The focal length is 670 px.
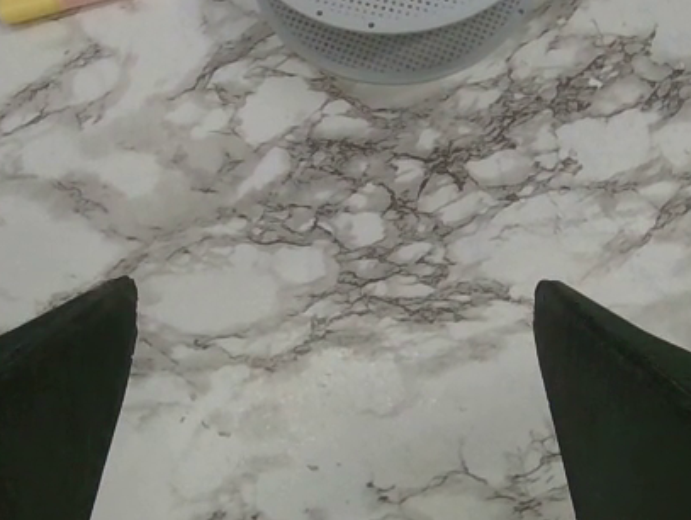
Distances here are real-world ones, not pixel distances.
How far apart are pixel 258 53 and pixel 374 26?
0.344ft

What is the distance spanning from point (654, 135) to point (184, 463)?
341 millimetres

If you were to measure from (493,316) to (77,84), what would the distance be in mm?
309

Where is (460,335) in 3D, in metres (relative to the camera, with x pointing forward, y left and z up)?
(0.387, -0.067, -0.043)

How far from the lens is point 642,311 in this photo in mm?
381

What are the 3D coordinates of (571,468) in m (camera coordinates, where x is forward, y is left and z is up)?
(0.125, -0.042, -0.038)

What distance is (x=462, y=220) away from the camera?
15.75 inches

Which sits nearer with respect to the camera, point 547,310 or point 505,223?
point 547,310

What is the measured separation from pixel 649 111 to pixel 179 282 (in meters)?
0.31

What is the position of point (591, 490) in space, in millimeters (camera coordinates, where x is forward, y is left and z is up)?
(114, -42, -39)

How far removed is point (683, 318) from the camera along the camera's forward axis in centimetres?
37.8

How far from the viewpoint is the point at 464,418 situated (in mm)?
379

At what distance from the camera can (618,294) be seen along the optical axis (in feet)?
1.26

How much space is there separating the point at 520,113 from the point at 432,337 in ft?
0.49

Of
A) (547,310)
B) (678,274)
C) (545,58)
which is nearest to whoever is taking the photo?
(547,310)

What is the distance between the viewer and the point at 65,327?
0.12m

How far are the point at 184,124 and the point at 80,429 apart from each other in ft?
1.09

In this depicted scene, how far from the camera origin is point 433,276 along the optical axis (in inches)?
15.55

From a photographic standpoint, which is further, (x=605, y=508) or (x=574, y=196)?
(x=574, y=196)

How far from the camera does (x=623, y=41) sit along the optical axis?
412 mm

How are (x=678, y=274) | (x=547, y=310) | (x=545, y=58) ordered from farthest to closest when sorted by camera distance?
(x=545, y=58)
(x=678, y=274)
(x=547, y=310)

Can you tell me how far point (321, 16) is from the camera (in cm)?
36.0

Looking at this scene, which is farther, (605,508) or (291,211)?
(291,211)
